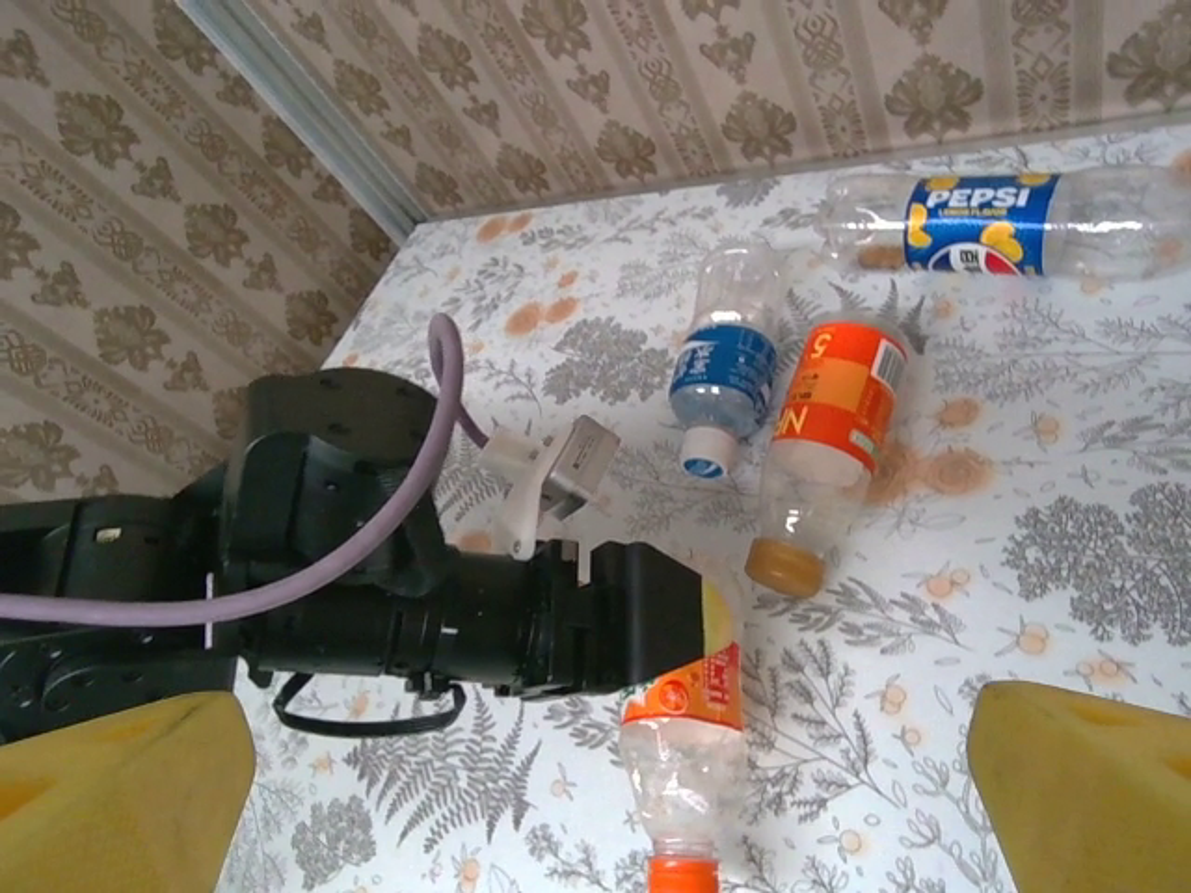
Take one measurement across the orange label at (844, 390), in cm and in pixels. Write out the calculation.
True span: about 5.6 cm
Endpoints: (795, 374), (894, 406)
Span in pixels = sqrt((894 - 795)^2 + (406 - 374)^2) = 104 px
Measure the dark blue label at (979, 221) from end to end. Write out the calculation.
True span: about 7.4 cm
Endpoints: (907, 217), (1045, 225)
Span in pixels = sqrt((1045 - 907)^2 + (225 - 217)^2) = 138 px
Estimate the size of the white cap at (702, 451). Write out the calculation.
True span: about 3.3 cm
Endpoints: (681, 446), (736, 459)
Span in pixels = sqrt((736 - 681)^2 + (459 - 446)^2) = 57 px
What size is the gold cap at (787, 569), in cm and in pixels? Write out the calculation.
True span: about 3.8 cm
Endpoints: (749, 556), (821, 582)
Span in pixels = sqrt((821 - 749)^2 + (582 - 556)^2) = 77 px
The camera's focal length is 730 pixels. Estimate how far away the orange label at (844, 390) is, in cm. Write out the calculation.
Distance = focal length * true span / span in pixels = 730 * 5.6 / 104 = 39.3 cm
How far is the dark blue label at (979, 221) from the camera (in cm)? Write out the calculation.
Distance = focal length * true span / span in pixels = 730 * 7.4 / 138 = 39.1 cm
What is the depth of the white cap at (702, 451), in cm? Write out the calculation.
Distance = focal length * true span / span in pixels = 730 * 3.3 / 57 = 42.3 cm
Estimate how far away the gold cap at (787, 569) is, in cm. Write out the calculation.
Distance = focal length * true span / span in pixels = 730 * 3.8 / 77 = 36.0 cm
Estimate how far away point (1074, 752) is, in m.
0.074
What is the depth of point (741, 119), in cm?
62.0
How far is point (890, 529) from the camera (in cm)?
39.7
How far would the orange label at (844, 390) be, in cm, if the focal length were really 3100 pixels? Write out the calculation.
Distance = focal length * true span / span in pixels = 3100 * 5.6 / 104 = 166.9 cm
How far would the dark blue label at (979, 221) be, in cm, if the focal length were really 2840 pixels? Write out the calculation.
Distance = focal length * true span / span in pixels = 2840 * 7.4 / 138 = 152.3 cm
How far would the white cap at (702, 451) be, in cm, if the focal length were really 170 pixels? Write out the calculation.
Distance = focal length * true span / span in pixels = 170 * 3.3 / 57 = 9.8 cm
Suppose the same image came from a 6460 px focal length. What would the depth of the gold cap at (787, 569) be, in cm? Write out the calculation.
Distance = focal length * true span / span in pixels = 6460 * 3.8 / 77 = 318.8 cm
